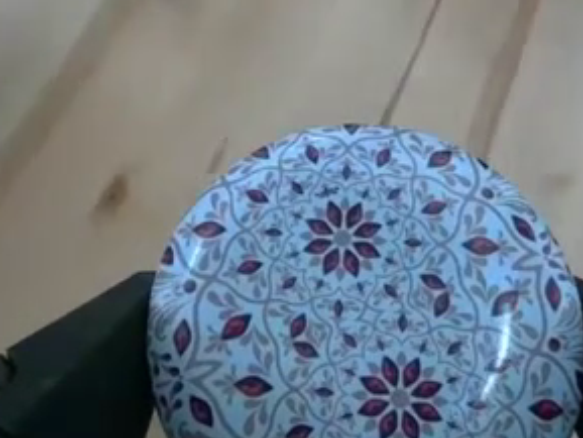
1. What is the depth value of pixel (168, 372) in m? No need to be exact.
About 0.09 m
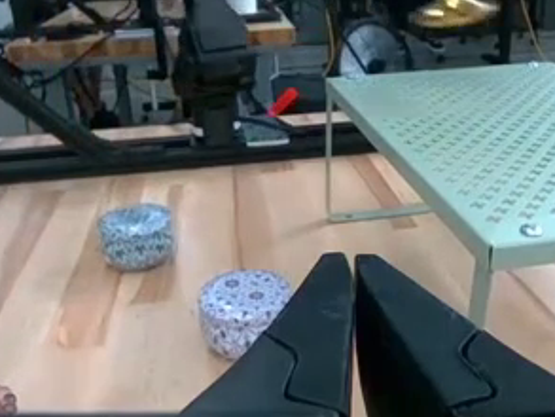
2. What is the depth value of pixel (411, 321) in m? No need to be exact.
About 0.08 m
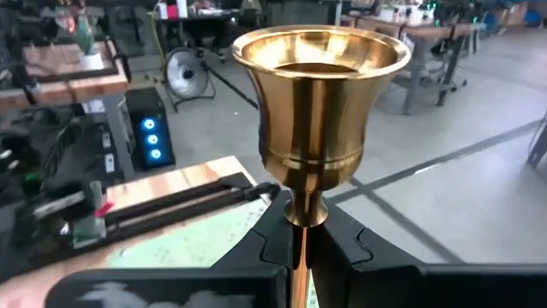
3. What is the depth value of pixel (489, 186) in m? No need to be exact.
About 2.04 m
